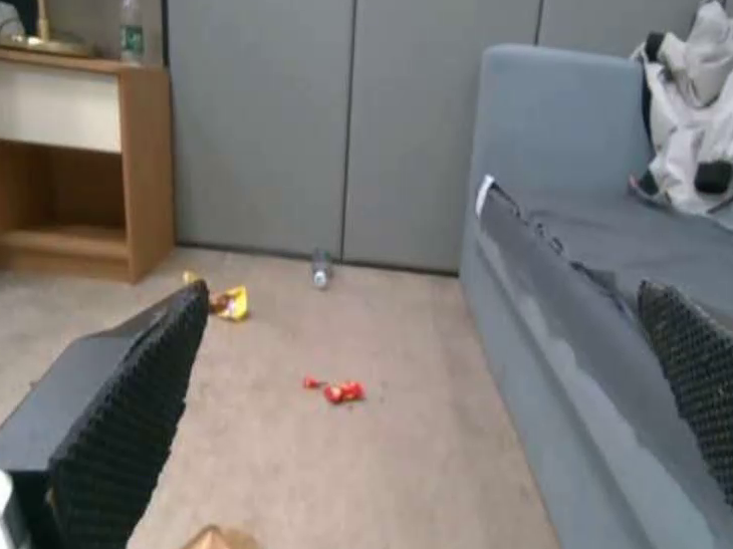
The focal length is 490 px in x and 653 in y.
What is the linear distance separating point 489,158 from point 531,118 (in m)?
0.146

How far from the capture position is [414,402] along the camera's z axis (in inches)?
40.47

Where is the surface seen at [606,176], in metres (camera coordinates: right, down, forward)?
(0.709, -0.218, 1.433)

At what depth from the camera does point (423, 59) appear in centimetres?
158.2

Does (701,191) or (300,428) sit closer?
(300,428)

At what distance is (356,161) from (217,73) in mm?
492

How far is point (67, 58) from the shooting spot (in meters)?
1.250

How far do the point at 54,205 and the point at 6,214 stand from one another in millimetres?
226

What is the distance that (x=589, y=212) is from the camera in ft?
3.557

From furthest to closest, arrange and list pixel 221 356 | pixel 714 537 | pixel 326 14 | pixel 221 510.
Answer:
pixel 326 14 > pixel 221 356 > pixel 221 510 > pixel 714 537

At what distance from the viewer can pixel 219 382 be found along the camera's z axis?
40.36 inches

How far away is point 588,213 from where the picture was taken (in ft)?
3.474

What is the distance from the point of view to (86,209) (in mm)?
1659

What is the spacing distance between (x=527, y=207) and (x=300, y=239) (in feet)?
2.982

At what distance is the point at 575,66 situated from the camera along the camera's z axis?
141.5cm

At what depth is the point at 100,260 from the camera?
1.422 metres

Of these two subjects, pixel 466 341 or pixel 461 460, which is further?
pixel 466 341

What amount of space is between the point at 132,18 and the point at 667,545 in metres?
1.567

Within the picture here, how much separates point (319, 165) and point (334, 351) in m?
0.654

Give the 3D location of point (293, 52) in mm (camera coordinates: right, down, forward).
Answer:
(-231, -528, 1581)

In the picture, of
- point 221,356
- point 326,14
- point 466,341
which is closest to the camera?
point 221,356

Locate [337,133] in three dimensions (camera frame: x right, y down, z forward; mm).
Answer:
(-95, -351, 1654)
